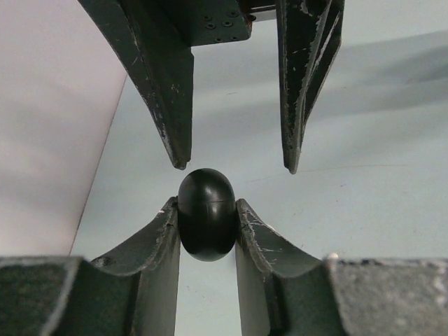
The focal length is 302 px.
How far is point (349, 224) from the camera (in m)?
0.422
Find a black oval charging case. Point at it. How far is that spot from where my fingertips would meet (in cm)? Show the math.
Where the fingertips would meet: at (210, 207), depth ≈ 14.9 cm
Black oval charging case: at (207, 214), depth ≈ 11.7 cm
Forward = object depth - fingertip depth = 11.7 - 14.9 = -3.2 cm
Right of the fingertips ≈ -0.1 cm
Down from the fingertips ≈ -0.1 cm
Straight-line distance = √(forward² + right² + down²) = √((-3.2)² + (-0.1)² + (-0.1)²) = 3.2 cm
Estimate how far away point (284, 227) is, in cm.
45.7
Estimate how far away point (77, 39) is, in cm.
66.6
